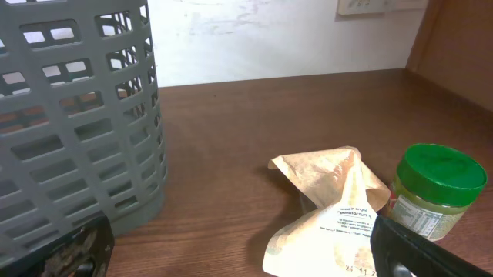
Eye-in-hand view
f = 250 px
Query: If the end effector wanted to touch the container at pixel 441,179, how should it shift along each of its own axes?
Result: right 6.8 in / down 2.1 in / forward 4.5 in
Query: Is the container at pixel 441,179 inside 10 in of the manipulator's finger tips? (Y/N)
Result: Y
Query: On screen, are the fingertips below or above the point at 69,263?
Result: above
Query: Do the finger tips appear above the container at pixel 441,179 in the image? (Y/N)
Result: N
